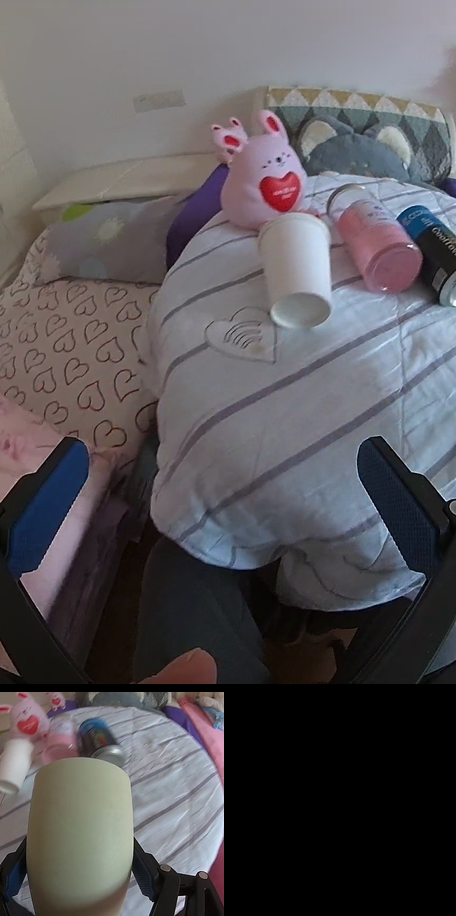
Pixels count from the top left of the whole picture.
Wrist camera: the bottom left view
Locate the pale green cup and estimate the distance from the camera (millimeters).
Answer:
(79, 842), 70 millimeters

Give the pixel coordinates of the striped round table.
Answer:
[172,790]

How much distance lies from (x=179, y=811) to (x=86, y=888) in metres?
0.186

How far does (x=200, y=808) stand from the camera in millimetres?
211

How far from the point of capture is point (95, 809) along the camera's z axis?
7.6 cm

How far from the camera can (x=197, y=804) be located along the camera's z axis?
214 millimetres

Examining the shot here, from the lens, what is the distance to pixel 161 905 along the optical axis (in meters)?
0.052

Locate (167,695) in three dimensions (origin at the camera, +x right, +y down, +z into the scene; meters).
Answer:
(0.432, -0.715, 0.746)

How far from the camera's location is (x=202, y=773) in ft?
0.823

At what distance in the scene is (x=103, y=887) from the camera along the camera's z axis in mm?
68

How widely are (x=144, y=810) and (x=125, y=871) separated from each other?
0.140m

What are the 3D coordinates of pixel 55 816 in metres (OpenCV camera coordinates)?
(-0.030, 0.007, 0.072)

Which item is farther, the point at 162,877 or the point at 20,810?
the point at 20,810

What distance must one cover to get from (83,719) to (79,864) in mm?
406

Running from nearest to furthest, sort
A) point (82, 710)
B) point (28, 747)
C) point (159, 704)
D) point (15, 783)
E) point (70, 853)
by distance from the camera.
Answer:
point (70, 853) < point (15, 783) < point (28, 747) < point (82, 710) < point (159, 704)

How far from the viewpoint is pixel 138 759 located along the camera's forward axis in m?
0.268

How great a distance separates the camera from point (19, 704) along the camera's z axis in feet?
0.800

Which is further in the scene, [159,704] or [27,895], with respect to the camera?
[159,704]

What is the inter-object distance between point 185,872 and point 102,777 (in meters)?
0.168
